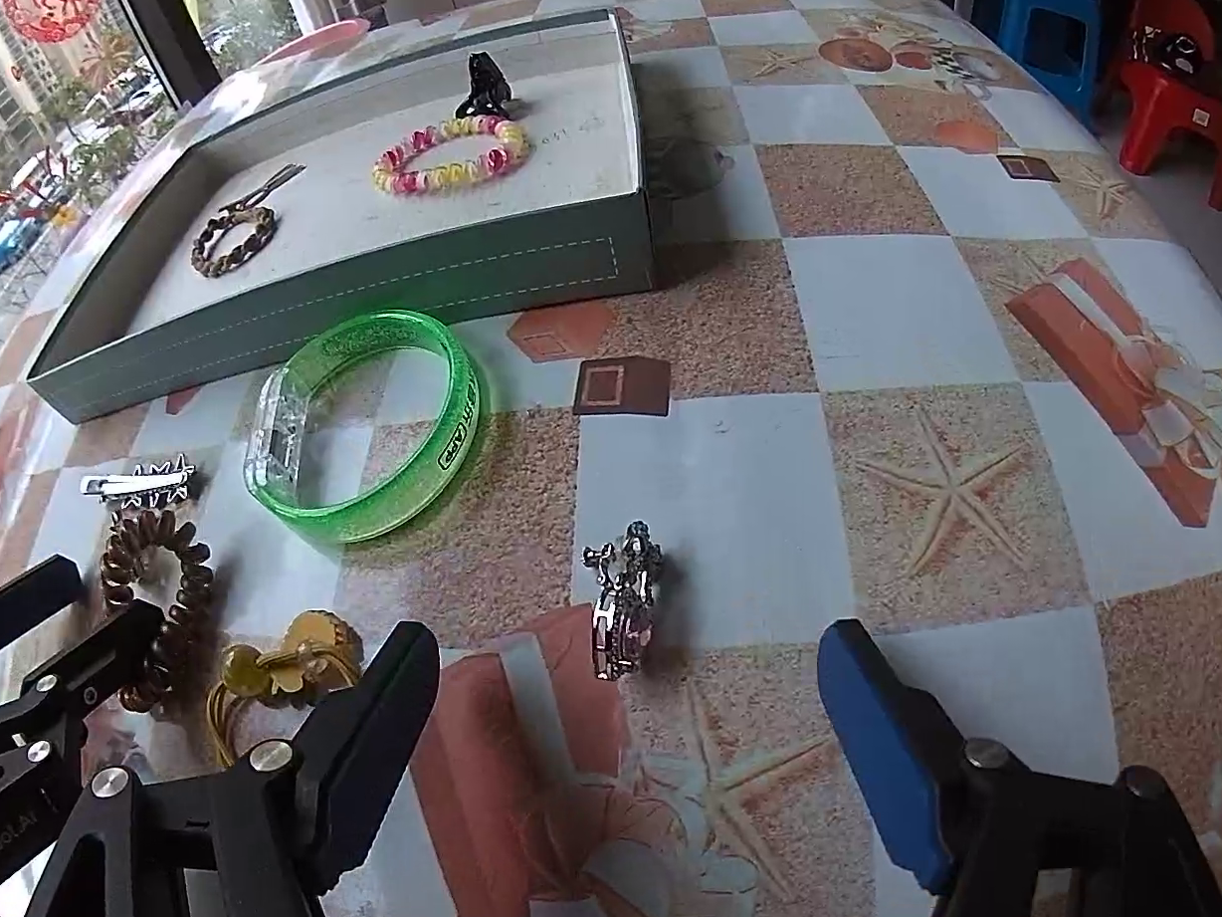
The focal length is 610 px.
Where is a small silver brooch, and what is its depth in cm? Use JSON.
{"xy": [627, 610], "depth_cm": 11.8}
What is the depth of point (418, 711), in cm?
10.0
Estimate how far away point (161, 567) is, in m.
0.157
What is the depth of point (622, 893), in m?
0.101
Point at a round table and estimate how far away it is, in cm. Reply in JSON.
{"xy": [939, 351], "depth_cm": 15.6}
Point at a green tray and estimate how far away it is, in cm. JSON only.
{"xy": [363, 290], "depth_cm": 17.1}
